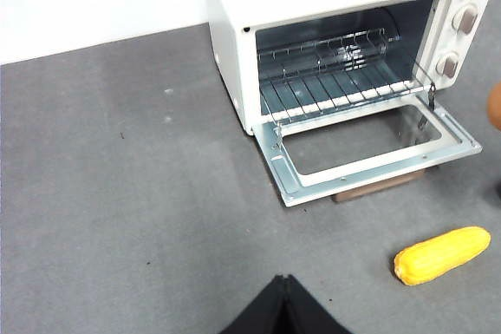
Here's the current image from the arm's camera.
1. Would you mind estimating how wide the long yellow corn cob is? Use centimetres. Use a full sentence.
The long yellow corn cob has a width of 4.2 centimeters.
2. What's the real length of the long yellow corn cob, longest dimension? Use centimetres. Use a full sentence.
The actual length of the long yellow corn cob is close to 12.8 centimeters.
3. Please compare the rack and the long yellow corn cob and say which is nearer to the camera. Use a full sentence.
The rack and the long yellow corn cob differ in depth, and the closer of them is the long yellow corn cob.
4. From the camera, how far is the oven? Use centimetres. Use a full sentence.
The estimated depth of the oven from the camera is 68.6 centimeters.
